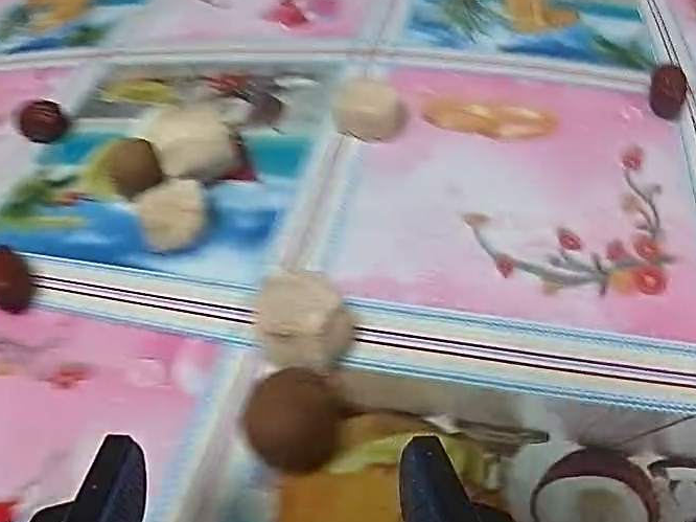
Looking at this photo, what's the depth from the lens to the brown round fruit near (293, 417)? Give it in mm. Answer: 145 mm
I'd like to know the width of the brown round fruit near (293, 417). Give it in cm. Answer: 2.3 cm
